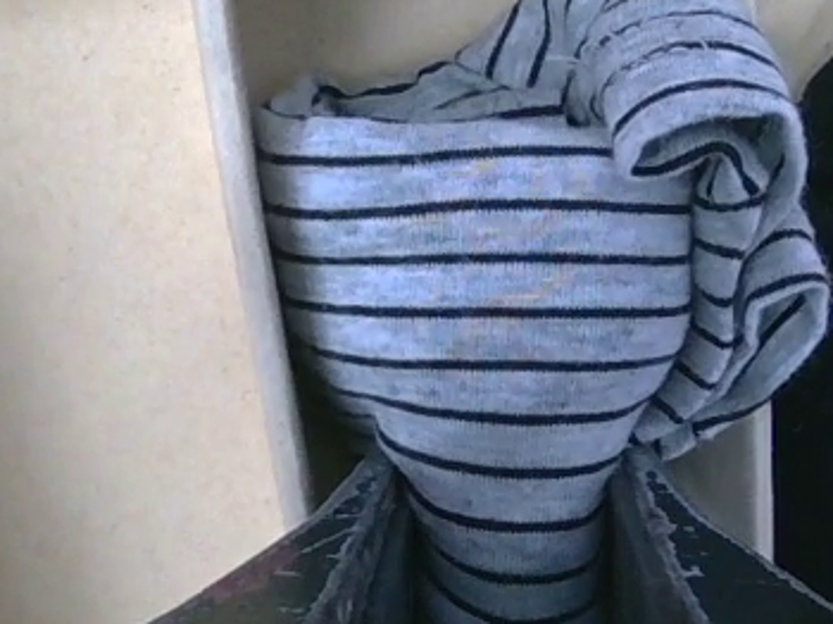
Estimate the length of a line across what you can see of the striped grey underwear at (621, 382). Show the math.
Physical size ~ 5.4 cm
Opposite edges: (378, 440), (820, 335)
Apparent size = sqrt((820 - 378)**2 + (440 - 335)**2) = 454 px
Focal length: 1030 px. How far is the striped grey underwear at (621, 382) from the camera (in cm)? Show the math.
Distance from the camera = focal length * physical size / apparent size = 1030 * 5.4 / 454 = 12.3 cm
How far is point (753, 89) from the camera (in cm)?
10.8
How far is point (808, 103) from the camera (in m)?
0.161
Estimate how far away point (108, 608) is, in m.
0.166
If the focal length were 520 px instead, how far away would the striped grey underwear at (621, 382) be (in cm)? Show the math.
Distance from the camera = focal length * physical size / apparent size = 520 * 5.4 / 454 = 6.2 cm
